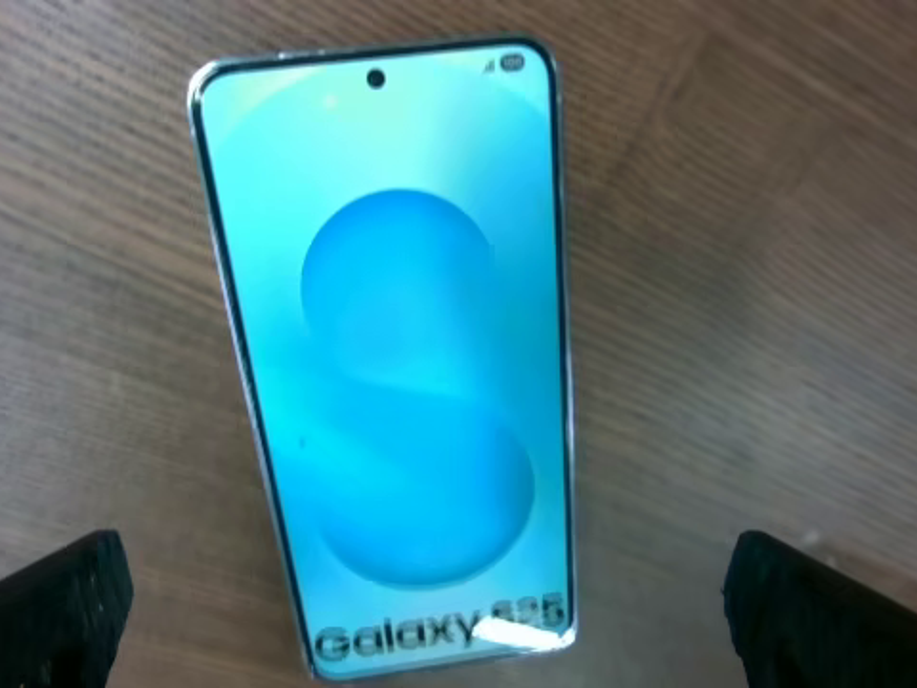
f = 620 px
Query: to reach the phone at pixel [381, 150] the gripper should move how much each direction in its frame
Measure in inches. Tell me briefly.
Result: 0.4 in to the left, 2.1 in up and 2.1 in forward in the hand's frame.
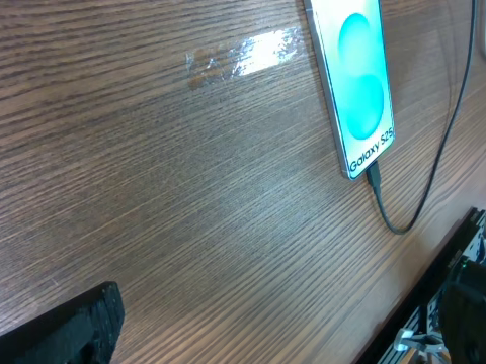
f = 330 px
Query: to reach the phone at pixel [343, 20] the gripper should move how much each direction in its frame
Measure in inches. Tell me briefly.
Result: 1.6 in to the right, 2.9 in up and 6.9 in forward in the hand's frame.
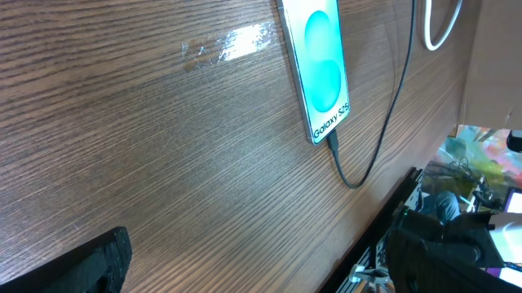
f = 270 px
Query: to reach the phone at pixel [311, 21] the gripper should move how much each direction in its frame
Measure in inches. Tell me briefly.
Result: 1.7 in to the right, 2.8 in up and 6.9 in forward in the hand's frame.
